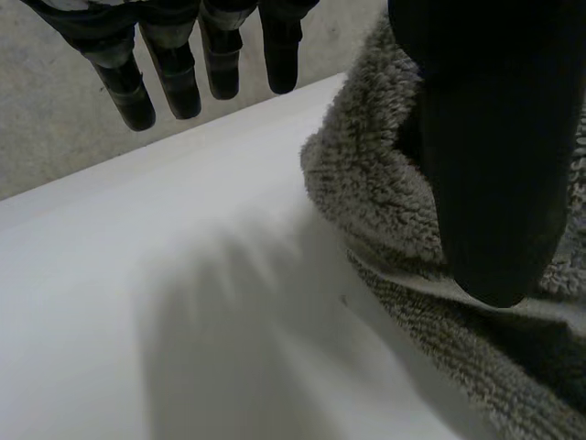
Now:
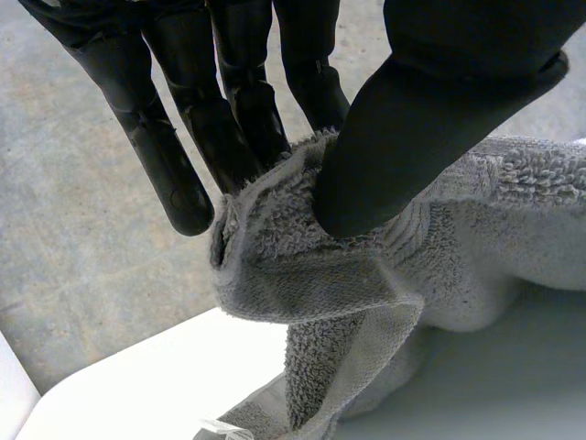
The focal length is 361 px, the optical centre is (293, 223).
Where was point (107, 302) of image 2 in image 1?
out of view
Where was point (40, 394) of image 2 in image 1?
out of view
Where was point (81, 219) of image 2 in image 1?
out of view
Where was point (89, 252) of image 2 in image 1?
out of view
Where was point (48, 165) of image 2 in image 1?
out of view
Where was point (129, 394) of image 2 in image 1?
out of view
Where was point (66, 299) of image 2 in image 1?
out of view
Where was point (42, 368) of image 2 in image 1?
out of view
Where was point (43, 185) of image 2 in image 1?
out of view
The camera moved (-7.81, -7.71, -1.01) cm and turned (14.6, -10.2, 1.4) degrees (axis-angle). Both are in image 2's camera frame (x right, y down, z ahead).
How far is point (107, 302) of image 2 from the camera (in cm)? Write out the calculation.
Match in image 1: out of view, so can't triangulate
Depth ≈ 57.1 cm
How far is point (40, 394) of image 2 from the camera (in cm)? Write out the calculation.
Match in image 1: out of view, so can't triangulate
Depth ≈ 54.8 cm
